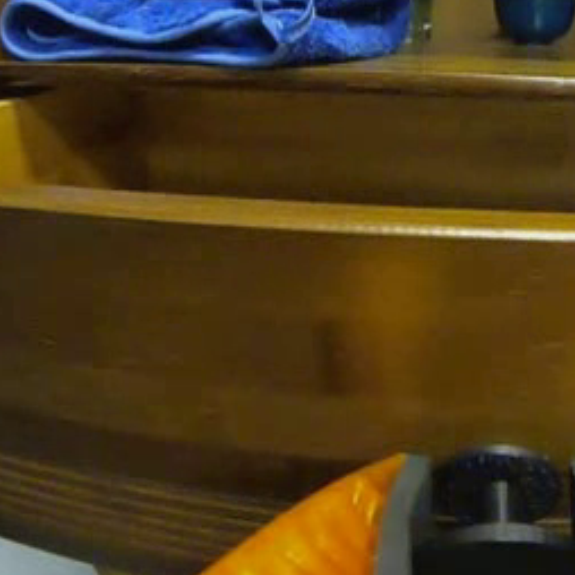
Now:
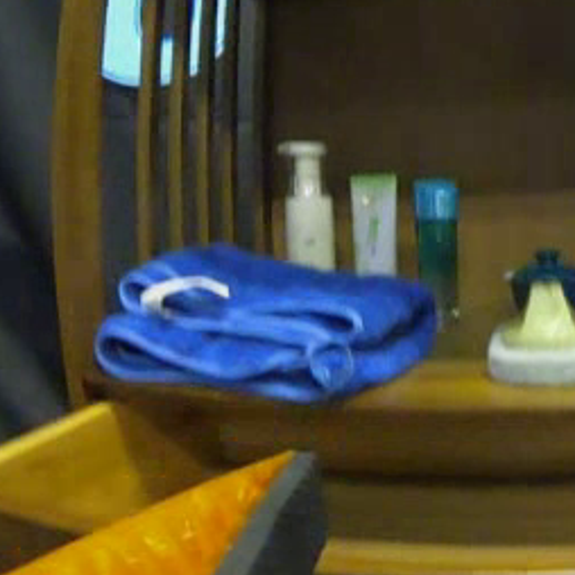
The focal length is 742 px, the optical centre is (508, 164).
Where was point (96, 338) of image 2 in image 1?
[1, 15]
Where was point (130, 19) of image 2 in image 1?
out of view
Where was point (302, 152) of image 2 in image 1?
out of view
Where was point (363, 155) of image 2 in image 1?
out of view
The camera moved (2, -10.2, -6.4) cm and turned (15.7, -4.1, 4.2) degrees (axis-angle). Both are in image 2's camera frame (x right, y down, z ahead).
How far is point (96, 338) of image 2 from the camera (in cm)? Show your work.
Same point in image 1: (1, 15)
Lens distortion: too large to triangulate
Depth by eye ≈ 38.3 cm
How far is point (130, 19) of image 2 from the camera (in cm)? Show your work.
Same point in image 1: out of view, so can't triangulate
Depth by eye ≈ 105.6 cm
